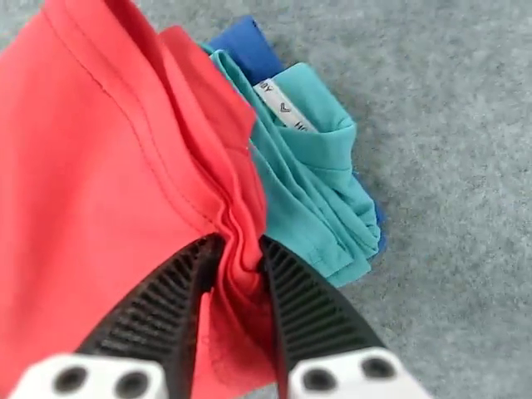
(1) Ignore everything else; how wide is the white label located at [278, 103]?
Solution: 11 mm
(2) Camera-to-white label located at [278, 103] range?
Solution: 197 mm
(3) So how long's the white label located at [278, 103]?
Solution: 34 mm
